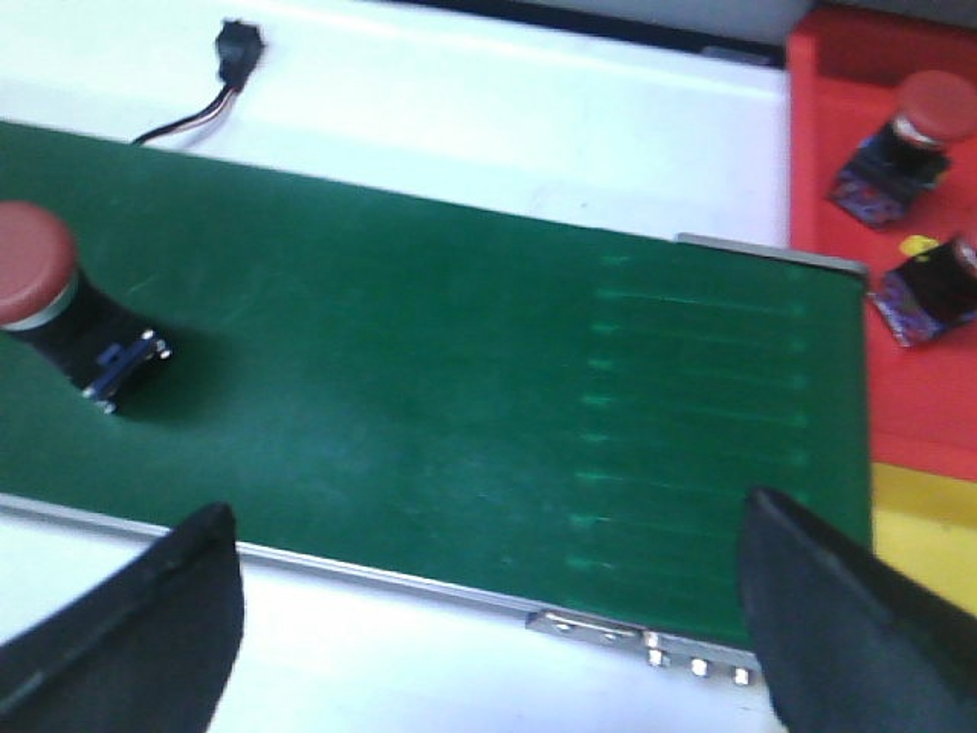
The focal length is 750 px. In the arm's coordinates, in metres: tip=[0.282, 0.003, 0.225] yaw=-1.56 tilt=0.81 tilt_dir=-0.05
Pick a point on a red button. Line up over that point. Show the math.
Red button: at (38, 255)
Where the gripper would land: (473, 654)
Error right in the image ~ -0.121 m
Error up in the image ~ 0.094 m
Image right, in the arm's axes = (cos(yaw), sin(yaw)) = (cos(-1.56), sin(-1.56)) = (0.011, -1.000)
Image up, in the arm's axes = (-sin(yaw), cos(yaw)) = (1.000, 0.011)
Move = error right * image right + error up * image up = -0.121 * (0.011, -1.000) + 0.094 * (1.000, 0.011) = (0.093, 0.122) m
New position = tip + move = (0.282, 0.003) + (0.093, 0.122) = (0.375, 0.125) m
Distance to move = sqrt(0.093**2 + 0.122**2) = 0.153 m
Lined up before moving (within 0.02 m)? 0.153 >= 0.02, so no
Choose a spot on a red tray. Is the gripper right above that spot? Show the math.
Red tray: at (849, 57)
Where the gripper would land: (473, 654)
Error right in the image ~ 0.206 m
Error up in the image ~ 0.298 m
Image right, in the arm's axes = (cos(yaw), sin(yaw)) = (cos(-1.56), sin(-1.56)) = (0.011, -1.000)
Image up, in the arm's axes = (-sin(yaw), cos(yaw)) = (1.000, 0.011)
Move = error right * image right + error up * image up = 0.206 * (0.011, -1.000) + 0.298 * (1.000, 0.011) = (0.300, -0.203) m
New position = tip + move = (0.282, 0.003) + (0.300, -0.203) = (0.582, -0.200) m
Distance to move = sqrt(0.300**2 + (-0.203)**2) = 0.362 m
Lined up (within 0.02 m)? 0.362 >= 0.02, so no
